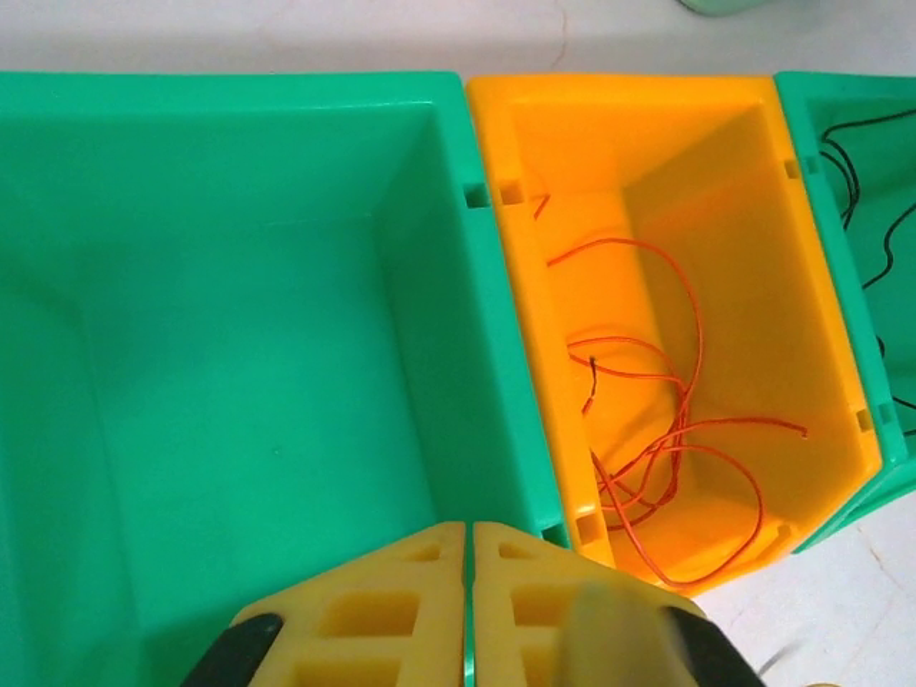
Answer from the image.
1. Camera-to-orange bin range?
22.3 centimeters.
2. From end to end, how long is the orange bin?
17.6 centimeters.
